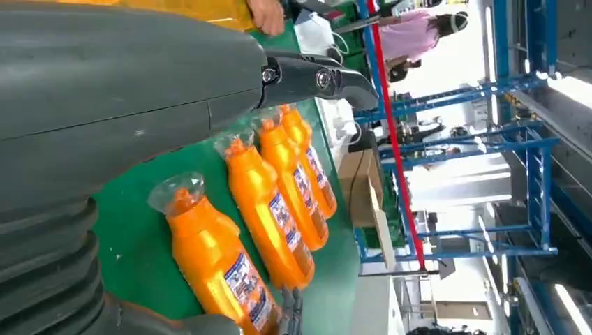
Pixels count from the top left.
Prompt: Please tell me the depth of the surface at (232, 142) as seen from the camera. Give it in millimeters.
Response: 439 millimeters

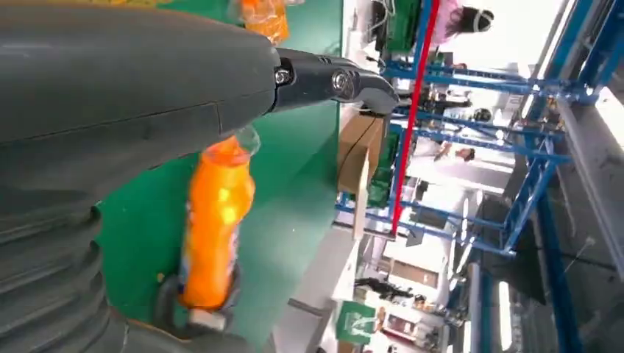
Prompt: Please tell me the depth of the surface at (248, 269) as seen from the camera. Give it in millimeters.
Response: 700 millimeters

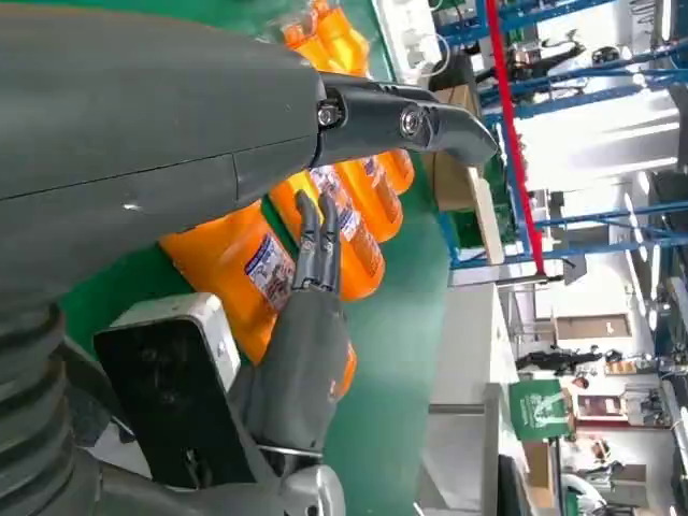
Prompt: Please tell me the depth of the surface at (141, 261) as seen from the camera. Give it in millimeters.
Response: 329 millimeters

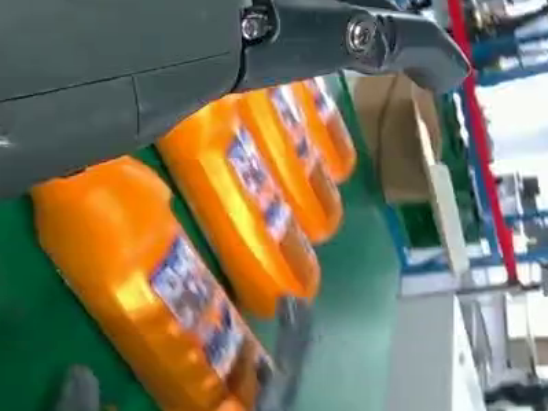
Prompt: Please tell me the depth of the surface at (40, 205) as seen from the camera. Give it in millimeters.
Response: 331 millimeters

